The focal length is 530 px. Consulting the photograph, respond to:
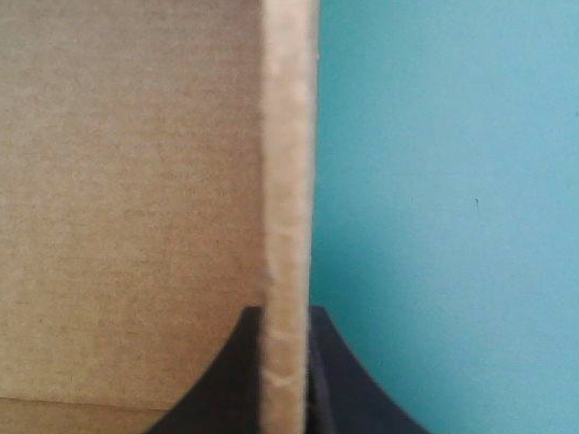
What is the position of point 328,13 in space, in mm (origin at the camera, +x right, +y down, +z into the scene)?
(30, -158, 412)

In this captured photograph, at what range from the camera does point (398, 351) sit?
13.64 inches

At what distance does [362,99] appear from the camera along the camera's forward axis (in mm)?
390

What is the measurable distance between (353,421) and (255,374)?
0.066 feet

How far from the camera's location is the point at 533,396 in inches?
12.76

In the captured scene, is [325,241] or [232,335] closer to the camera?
[232,335]

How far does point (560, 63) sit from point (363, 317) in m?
0.217

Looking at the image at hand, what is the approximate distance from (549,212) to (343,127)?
14.7 cm

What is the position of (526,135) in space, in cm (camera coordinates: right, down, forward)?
(15.8, -5.5, 35.8)

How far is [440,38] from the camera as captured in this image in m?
0.387

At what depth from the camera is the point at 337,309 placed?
36.1 cm

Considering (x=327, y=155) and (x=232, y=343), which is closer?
(x=232, y=343)

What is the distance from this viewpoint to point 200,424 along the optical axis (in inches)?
2.92

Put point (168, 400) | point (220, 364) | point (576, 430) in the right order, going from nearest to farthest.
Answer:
point (220, 364) → point (168, 400) → point (576, 430)

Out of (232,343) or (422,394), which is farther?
(422,394)

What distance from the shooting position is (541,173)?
0.351 meters

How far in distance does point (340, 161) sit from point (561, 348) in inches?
7.17

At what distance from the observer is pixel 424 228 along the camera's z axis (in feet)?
1.180

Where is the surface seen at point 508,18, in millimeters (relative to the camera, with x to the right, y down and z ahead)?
(154, -140, 379)

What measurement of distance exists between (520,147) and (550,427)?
173mm

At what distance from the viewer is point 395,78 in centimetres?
38.8

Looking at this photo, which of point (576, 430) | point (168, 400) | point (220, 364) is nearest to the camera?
point (220, 364)

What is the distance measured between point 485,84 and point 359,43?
0.315 feet
